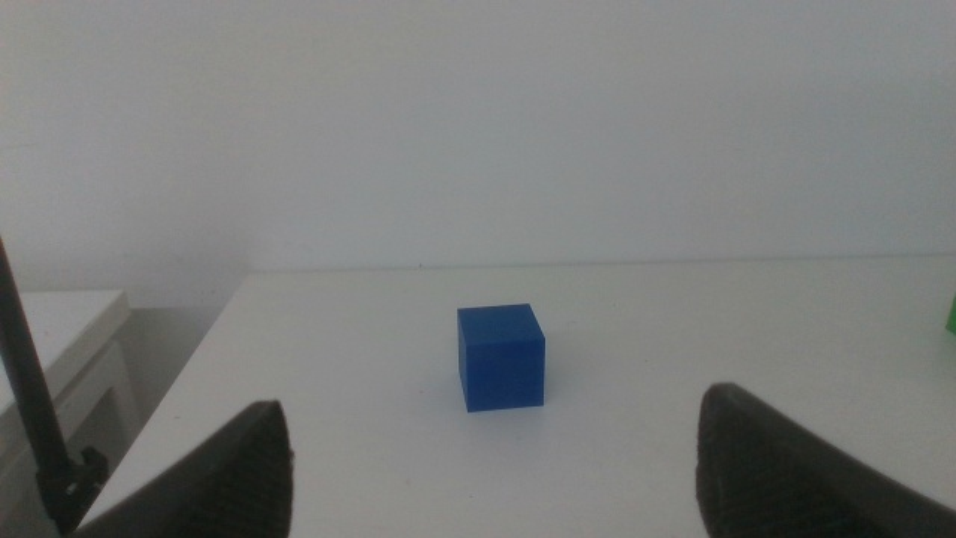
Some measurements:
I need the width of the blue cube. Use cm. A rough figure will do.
Somewhere near 6 centimetres.

